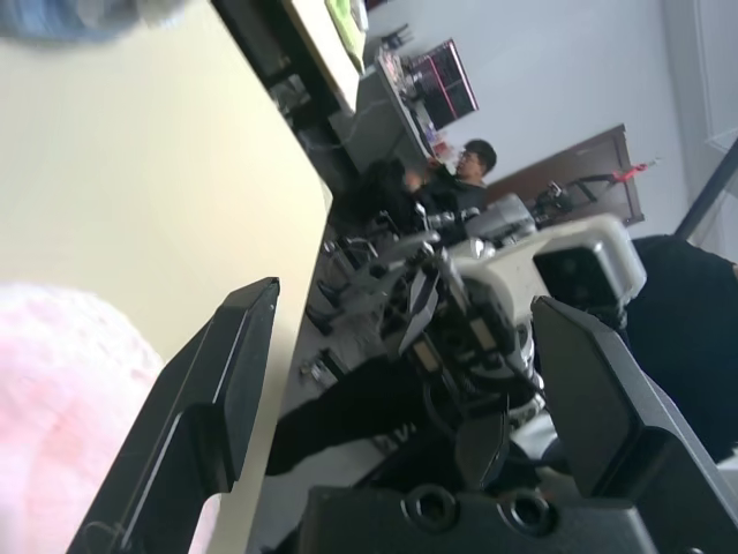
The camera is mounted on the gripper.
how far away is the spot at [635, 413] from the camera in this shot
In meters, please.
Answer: Depth: 0.080 m.
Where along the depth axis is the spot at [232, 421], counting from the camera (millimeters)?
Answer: The depth is 85 mm.
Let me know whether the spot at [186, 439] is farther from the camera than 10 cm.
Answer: no
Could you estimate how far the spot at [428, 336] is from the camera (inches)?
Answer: Depth: 10.9 in.
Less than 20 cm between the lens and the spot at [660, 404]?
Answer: yes
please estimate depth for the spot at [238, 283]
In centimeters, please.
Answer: Close to 35.1 cm.
